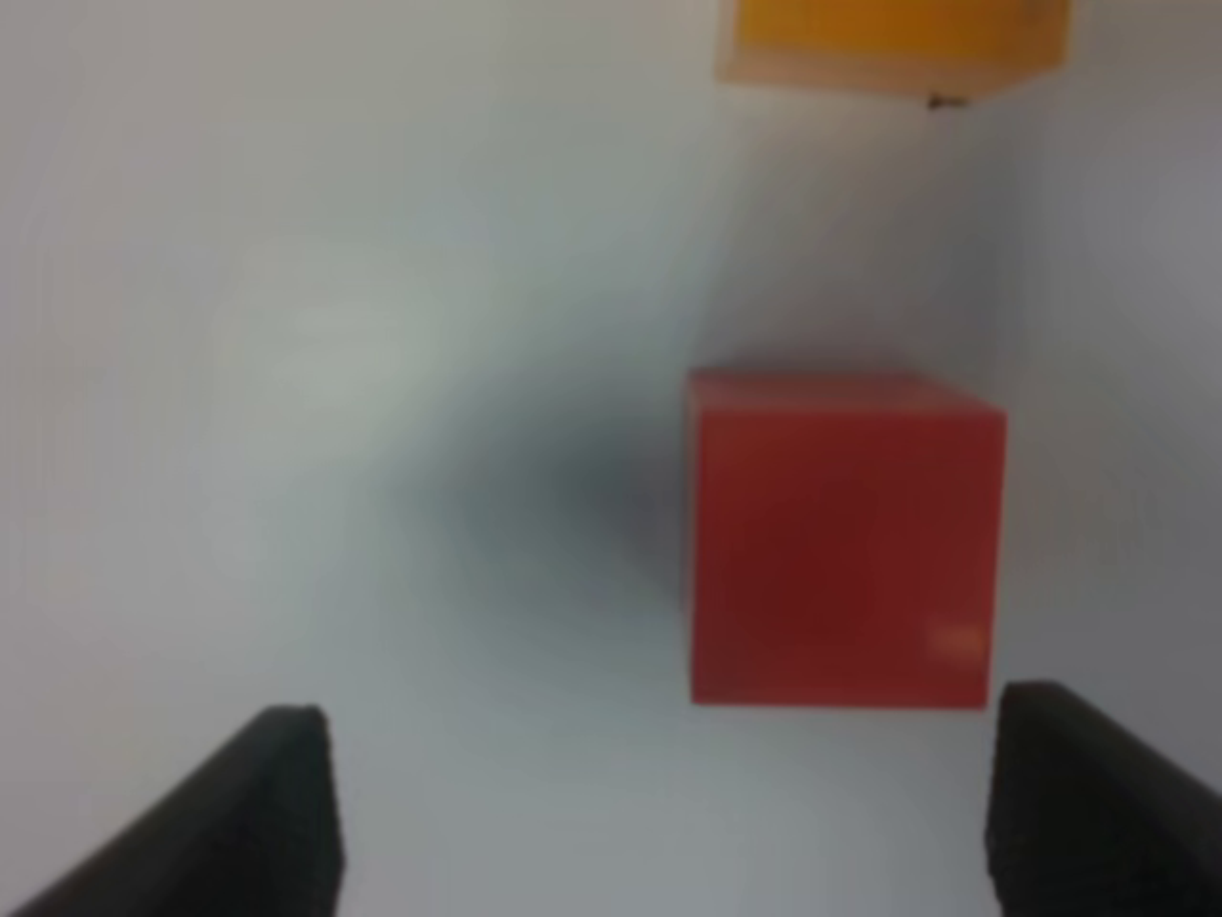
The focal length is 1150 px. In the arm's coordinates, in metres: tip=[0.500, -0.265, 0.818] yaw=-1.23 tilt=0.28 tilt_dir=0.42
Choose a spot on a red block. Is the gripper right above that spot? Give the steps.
Red block: pixel (844, 541)
Where the gripper would land: (644, 610)
Offset right in the image ≈ 0.025 m
Offset up in the image ≈ 0.019 m
Image right, in the arm's axes = (cos(yaw), sin(yaw)) = (cos(-1.23), sin(-1.23)) = (0.334, -0.942)
Image up, in the arm's axes = (-sin(yaw), cos(yaw)) = (0.942, 0.334)
Move = offset right × image right + offset up × image up = 0.025 × (0.334, -0.942) + 0.019 × (0.942, 0.334) = (0.026, -0.017) m
Goal = tip + move = (0.500, -0.265) + (0.026, -0.017) = (0.526, -0.282) m
Length of the move = √(0.026² + (-0.017)²) = 0.031 m
Lined up (within 0.02 m)? 0.031 ≥ 0.02, so no
